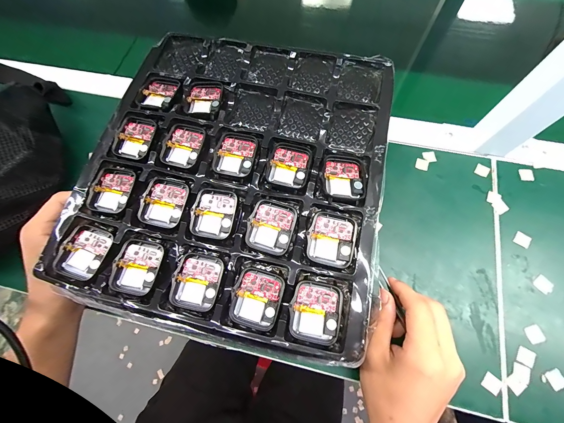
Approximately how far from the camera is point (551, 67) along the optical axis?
0.794 ft

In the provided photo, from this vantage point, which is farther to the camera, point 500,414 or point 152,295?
point 500,414

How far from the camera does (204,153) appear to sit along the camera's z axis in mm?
234

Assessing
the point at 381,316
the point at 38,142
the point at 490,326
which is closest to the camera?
the point at 381,316

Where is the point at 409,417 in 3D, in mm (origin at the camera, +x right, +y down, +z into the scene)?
(106, 172, 210)

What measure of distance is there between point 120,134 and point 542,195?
495mm

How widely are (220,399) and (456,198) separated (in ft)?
1.544

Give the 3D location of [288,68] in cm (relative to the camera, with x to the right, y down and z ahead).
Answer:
(0.7, -15.6, 27.6)

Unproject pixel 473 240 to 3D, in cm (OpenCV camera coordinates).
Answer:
(23.1, 3.5, 30.5)

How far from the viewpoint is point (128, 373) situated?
0.900m

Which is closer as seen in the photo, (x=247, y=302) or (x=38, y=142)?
(x=247, y=302)

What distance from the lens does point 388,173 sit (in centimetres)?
33.5

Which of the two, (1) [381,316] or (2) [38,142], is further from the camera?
(2) [38,142]

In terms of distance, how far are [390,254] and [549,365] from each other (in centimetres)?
18.7

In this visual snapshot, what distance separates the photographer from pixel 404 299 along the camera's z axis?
0.237 meters

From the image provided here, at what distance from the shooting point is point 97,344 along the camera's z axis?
0.875m

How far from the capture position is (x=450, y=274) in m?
0.293

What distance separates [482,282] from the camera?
0.290m

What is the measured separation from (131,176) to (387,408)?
0.308m

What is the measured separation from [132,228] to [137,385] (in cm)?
98.9

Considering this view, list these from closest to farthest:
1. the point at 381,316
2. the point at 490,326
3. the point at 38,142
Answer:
the point at 381,316 < the point at 490,326 < the point at 38,142

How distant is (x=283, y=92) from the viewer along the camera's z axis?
0.254m

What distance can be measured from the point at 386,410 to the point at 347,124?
0.854 ft
